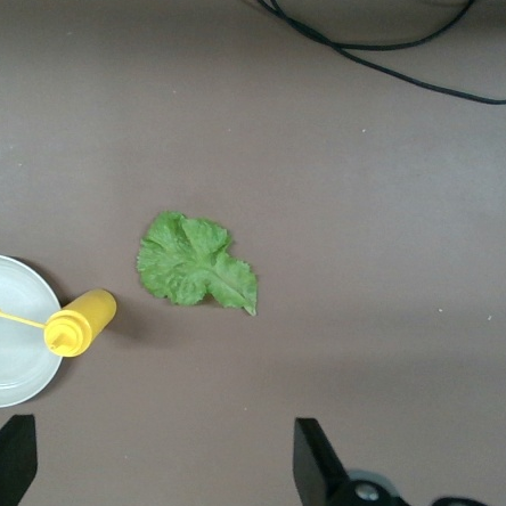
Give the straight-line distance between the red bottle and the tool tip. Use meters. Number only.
no red bottle in this image
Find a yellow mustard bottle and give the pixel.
<81, 323>
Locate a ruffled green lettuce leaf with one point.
<195, 263>
